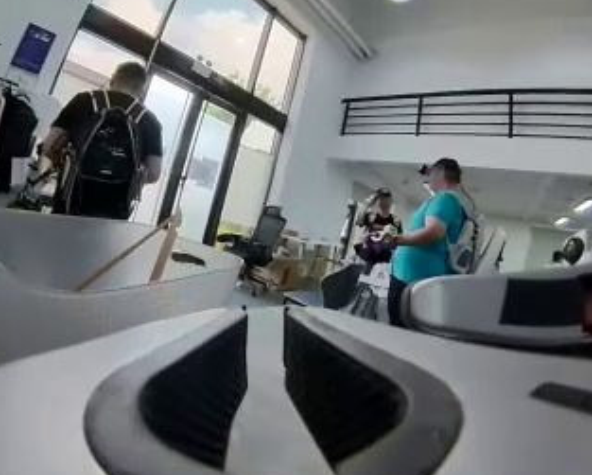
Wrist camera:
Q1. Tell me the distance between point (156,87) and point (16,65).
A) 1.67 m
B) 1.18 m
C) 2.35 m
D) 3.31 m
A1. A

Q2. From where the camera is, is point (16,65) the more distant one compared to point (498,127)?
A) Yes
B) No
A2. B

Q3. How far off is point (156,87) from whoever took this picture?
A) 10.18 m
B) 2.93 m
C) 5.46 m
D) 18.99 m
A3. B

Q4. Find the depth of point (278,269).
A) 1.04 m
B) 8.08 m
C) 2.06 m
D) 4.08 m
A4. D

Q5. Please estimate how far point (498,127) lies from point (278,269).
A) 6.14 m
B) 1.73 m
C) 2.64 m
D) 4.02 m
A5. D

